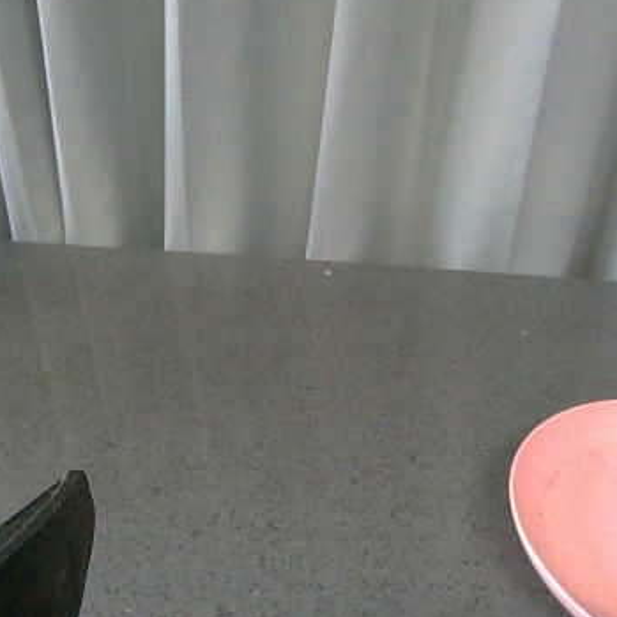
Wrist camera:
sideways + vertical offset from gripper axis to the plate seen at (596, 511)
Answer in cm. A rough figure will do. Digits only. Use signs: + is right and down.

(17, 23)

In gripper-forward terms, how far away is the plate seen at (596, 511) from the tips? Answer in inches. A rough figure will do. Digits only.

10

